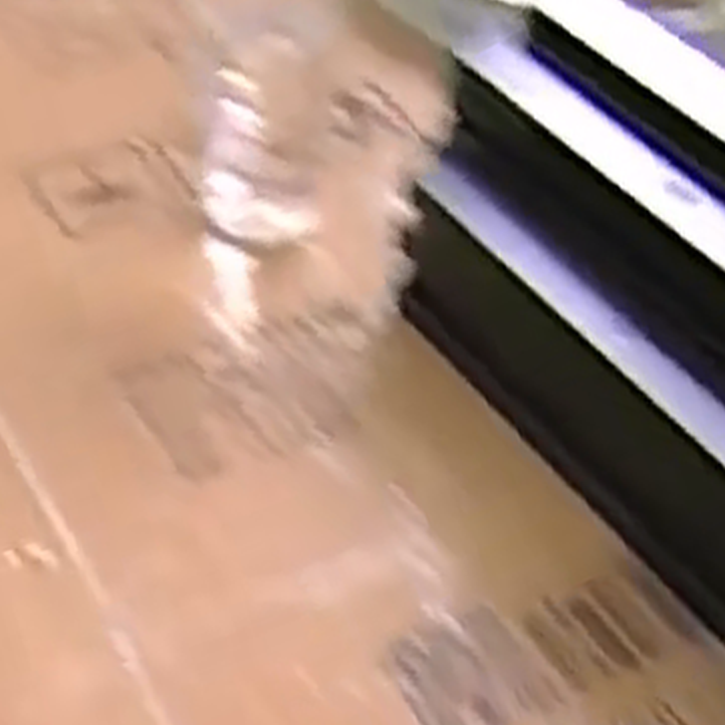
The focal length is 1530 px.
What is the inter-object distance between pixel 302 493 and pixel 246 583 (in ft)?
0.165

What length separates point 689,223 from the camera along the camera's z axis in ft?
1.971

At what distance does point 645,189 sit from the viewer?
2.031 ft

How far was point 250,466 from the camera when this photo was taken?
607 millimetres

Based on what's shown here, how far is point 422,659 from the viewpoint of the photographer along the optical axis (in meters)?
0.537

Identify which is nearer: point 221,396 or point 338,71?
point 221,396

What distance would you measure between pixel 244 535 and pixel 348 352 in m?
0.118

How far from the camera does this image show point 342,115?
773 millimetres

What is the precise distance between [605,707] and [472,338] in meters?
0.200

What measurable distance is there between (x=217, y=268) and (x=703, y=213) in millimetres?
221

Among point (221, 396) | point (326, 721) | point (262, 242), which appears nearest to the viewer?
point (326, 721)

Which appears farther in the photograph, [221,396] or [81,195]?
[81,195]

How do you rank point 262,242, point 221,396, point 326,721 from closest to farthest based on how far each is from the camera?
1. point 326,721
2. point 221,396
3. point 262,242

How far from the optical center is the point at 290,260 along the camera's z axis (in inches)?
28.14

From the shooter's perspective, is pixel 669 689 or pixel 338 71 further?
pixel 338 71

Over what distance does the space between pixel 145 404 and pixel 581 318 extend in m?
0.182

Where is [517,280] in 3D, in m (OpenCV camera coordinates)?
(0.065, -0.034, 0.655)

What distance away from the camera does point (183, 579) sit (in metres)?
0.563

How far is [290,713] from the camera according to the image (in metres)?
0.518

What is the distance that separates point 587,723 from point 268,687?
11.1 centimetres

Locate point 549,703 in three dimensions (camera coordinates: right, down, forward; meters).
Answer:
(0.065, 0.119, 0.529)

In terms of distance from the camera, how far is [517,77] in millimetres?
663

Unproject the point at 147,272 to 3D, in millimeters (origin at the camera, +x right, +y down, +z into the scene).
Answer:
(-96, -40, 680)
